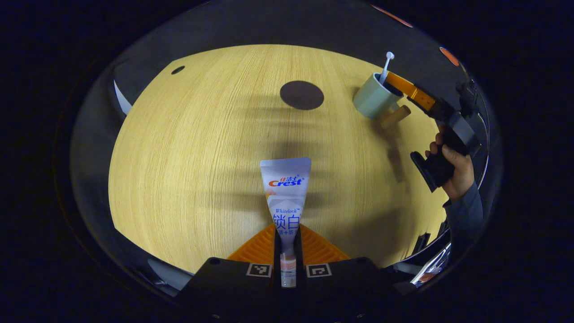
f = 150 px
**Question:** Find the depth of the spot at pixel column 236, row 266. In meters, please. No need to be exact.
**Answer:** 0.05 m.

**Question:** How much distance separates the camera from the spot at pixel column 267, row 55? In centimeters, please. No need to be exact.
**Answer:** 26 cm.

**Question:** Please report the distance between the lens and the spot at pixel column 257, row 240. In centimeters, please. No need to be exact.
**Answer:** 9 cm.

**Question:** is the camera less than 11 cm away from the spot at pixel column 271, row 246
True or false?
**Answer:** True.

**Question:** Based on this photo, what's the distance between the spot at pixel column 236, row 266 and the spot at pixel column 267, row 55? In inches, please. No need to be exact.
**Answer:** 17 in.

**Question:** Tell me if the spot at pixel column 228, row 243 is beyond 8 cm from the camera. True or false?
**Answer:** True.

